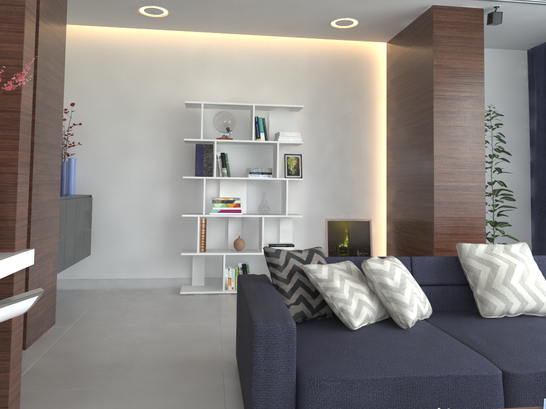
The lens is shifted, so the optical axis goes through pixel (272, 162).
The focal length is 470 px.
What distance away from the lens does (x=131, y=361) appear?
270 cm

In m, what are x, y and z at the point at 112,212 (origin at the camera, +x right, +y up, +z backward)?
(-1.57, -0.49, -4.63)

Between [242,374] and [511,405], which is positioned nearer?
[511,405]

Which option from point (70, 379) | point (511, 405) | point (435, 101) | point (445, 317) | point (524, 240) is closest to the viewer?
point (511, 405)

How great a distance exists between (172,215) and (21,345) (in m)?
2.90

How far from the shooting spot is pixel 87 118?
4637mm

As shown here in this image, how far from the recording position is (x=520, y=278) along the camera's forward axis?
2601mm

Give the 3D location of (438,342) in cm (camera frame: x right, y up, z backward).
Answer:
(76, -83, -216)

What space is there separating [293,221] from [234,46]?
6.25ft

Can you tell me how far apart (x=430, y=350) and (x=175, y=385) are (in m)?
1.27

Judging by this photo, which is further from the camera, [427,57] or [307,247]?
[307,247]

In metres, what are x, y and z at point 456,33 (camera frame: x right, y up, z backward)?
(1.54, 1.08, -3.95)

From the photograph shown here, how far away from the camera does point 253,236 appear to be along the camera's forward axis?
189 inches

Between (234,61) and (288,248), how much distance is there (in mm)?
1983

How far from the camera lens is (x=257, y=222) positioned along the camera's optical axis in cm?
481

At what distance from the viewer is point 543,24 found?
4.36 m

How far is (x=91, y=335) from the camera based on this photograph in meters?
3.17

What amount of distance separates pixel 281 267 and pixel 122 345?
1270 millimetres

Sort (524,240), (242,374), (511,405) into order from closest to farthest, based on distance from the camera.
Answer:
1. (511,405)
2. (242,374)
3. (524,240)

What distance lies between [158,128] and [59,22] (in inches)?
61.2

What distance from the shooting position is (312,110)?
4.94m

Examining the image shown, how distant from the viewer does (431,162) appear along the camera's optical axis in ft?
12.8
